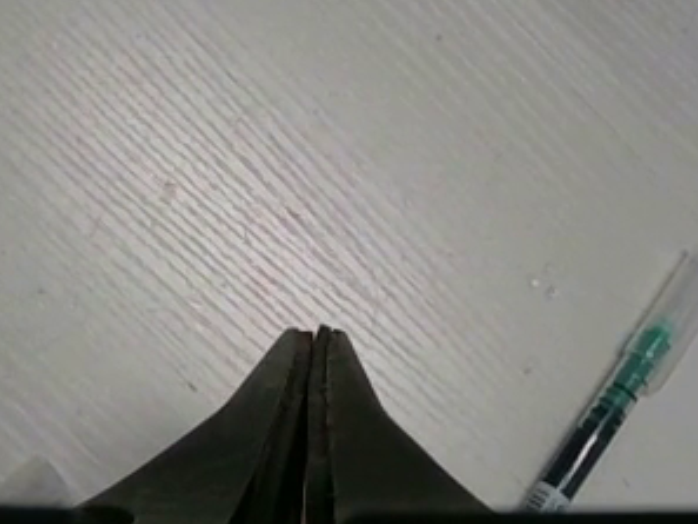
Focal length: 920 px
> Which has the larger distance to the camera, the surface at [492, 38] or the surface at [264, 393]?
surface at [492, 38]
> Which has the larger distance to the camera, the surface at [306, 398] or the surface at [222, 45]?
surface at [222, 45]
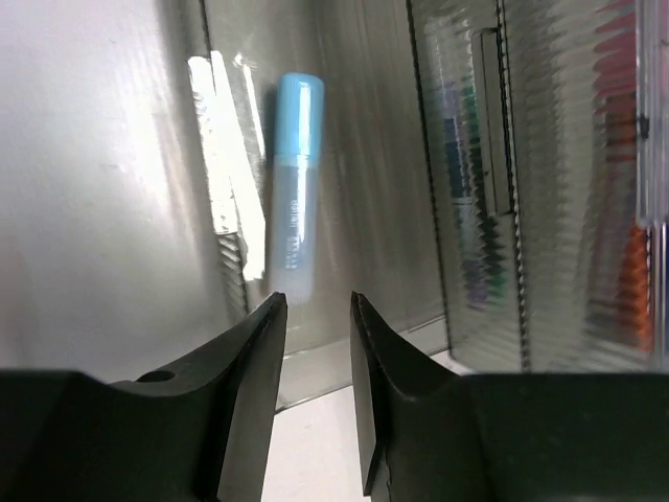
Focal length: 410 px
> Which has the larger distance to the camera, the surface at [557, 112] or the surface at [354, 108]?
surface at [354, 108]
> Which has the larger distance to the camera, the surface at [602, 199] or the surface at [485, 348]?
surface at [485, 348]
